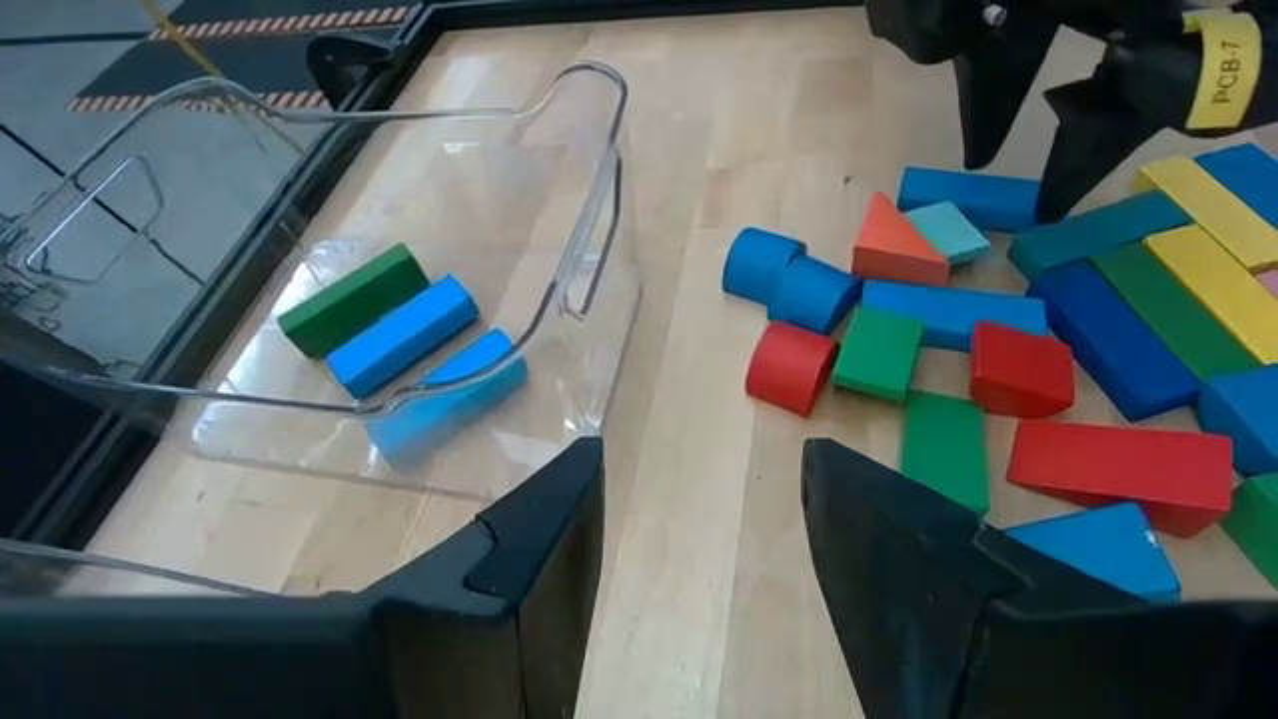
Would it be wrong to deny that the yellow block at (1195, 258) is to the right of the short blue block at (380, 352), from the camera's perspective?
yes
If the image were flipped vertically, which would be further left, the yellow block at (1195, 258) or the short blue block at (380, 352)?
the short blue block
